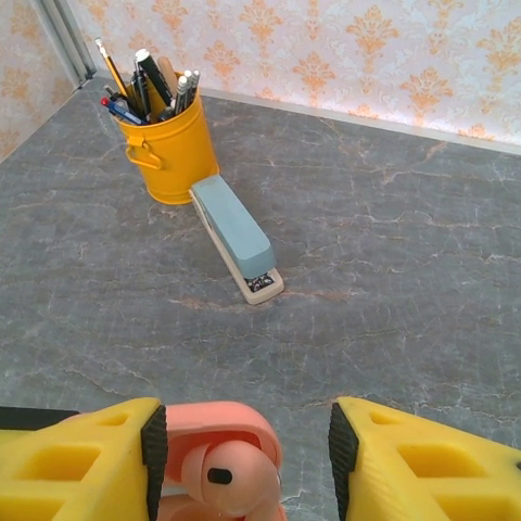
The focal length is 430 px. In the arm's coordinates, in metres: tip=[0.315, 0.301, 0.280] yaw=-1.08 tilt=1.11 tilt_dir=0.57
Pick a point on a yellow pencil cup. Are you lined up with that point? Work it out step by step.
Yellow pencil cup: at (167, 147)
Where the gripper would land if it went straight down: below the picture
Gap right in the picture: about -0.108 m
Gap up in the picture: about 0.322 m
Picture right, in the arm's axes = (cos(yaw), sin(yaw)) = (cos(-1.08), sin(-1.08)) = (0.471, -0.882)
Picture up, in the arm's axes = (-sin(yaw), cos(yaw)) = (0.882, 0.471)
Move = gap right * picture right + gap up * picture up = -0.108 * (0.471, -0.882) + 0.322 * (0.882, 0.471) = (0.233, 0.247) m
New position = tip + move = (0.315, 0.301) + (0.233, 0.247) = (0.548, 0.548) m
Distance to move = sqrt(0.233^2 + 0.247^2) = 0.340 m
Lined up (within 0.02 m)? 0.340 >= 0.02, so no
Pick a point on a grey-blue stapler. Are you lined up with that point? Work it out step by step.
Grey-blue stapler: at (233, 238)
Where the gripper would land if it went straight down: below the picture
Gap right in the picture: about -0.042 m
Gap up in the picture: about 0.215 m
Picture right, in the arm's axes = (cos(yaw), sin(yaw)) = (cos(-1.08), sin(-1.08)) = (0.471, -0.882)
Picture up, in the arm's axes = (-sin(yaw), cos(yaw)) = (0.882, 0.471)
Move = gap right * picture right + gap up * picture up = -0.042 * (0.471, -0.882) + 0.215 * (0.882, 0.471) = (0.170, 0.138) m
New position = tip + move = (0.315, 0.301) + (0.170, 0.138) = (0.485, 0.439) m
Distance to move = sqrt(0.170^2 + 0.138^2) = 0.219 m
Lined up (within 0.02 m)? 0.219 >= 0.02, so no
